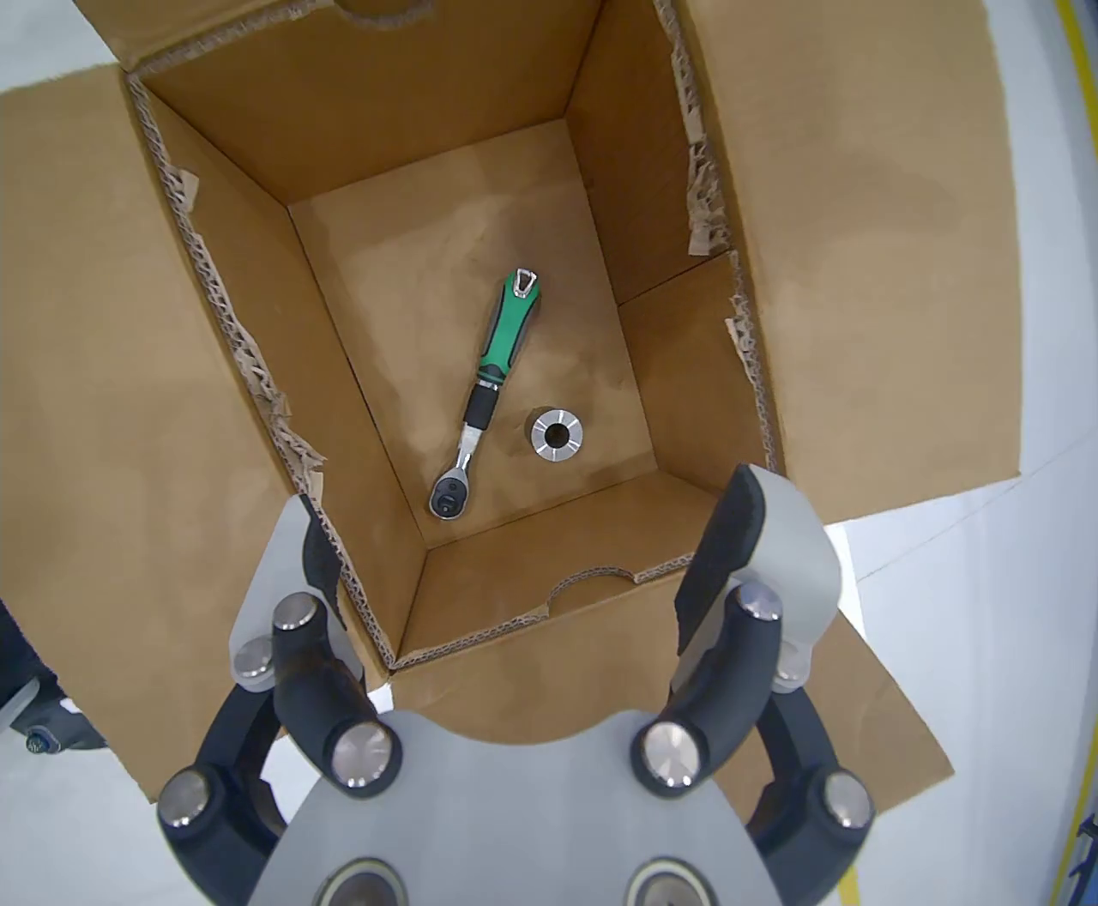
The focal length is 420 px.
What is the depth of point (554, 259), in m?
0.33
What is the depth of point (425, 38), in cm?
18.8
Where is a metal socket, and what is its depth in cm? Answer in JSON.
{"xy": [554, 431], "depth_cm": 31.3}
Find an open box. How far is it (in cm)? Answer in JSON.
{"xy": [430, 172], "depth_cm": 30.4}
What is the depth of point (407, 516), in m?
0.33
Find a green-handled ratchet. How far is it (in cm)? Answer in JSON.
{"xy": [485, 395], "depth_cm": 32.2}
